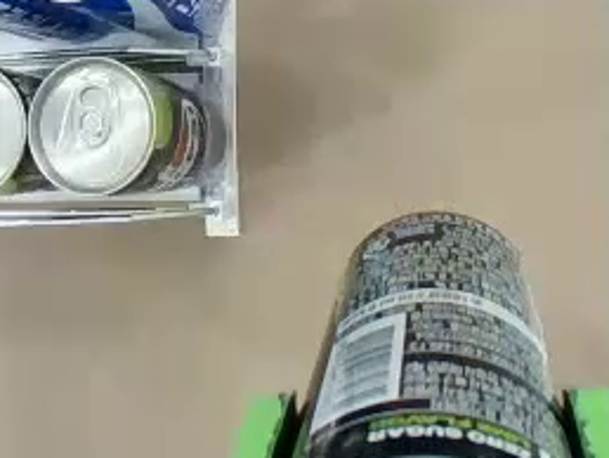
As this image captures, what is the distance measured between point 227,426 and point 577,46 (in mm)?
269

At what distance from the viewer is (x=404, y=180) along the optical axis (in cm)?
42.1

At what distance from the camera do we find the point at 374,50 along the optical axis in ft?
1.369

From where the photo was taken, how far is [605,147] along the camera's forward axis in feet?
1.333

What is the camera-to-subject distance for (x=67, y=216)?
0.440 metres

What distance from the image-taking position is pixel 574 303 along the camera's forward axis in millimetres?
416

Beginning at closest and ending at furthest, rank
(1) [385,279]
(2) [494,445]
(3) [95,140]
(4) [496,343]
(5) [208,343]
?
(2) [494,445] < (4) [496,343] < (1) [385,279] < (3) [95,140] < (5) [208,343]

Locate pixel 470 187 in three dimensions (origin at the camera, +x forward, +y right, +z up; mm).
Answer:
(417, 83, 20)

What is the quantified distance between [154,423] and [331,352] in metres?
0.323

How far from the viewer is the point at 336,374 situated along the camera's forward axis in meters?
0.139

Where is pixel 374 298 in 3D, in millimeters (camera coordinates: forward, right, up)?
(159, 13, -13)

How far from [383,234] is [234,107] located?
0.828 ft

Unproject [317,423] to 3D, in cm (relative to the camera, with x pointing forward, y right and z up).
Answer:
(12.6, 0.2, -2.9)

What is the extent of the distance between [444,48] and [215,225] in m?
0.145

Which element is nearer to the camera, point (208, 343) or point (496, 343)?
point (496, 343)

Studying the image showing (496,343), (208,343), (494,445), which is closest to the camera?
(494,445)

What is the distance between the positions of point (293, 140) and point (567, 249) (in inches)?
5.87

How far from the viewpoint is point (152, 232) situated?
440 mm

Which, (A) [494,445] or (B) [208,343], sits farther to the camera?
(B) [208,343]

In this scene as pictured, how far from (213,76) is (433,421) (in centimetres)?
33.2

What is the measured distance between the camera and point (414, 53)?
0.415 m

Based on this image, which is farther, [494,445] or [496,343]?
[496,343]

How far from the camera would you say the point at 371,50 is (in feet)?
1.369
